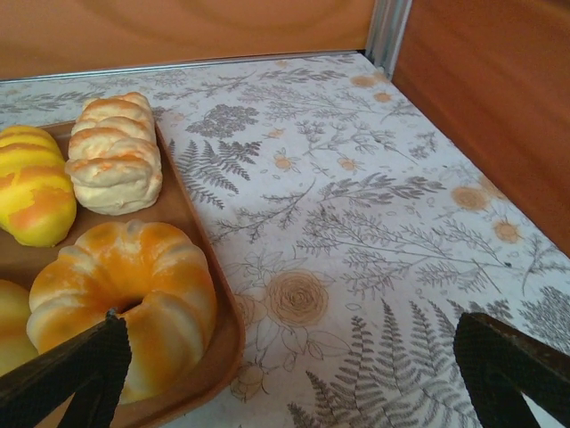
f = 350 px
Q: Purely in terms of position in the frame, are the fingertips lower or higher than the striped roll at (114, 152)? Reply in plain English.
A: In the frame, the fingertips appear lower than the striped roll at (114, 152).
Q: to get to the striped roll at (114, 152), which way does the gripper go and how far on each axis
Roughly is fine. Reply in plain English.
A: Looks like 118 millimetres to the left, 7 millimetres up and 154 millimetres forward.
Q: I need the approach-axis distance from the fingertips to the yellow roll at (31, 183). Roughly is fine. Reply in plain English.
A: Around 130 millimetres forward.
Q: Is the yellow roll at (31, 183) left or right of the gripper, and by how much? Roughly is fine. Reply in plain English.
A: Should be 162 millimetres to the left.
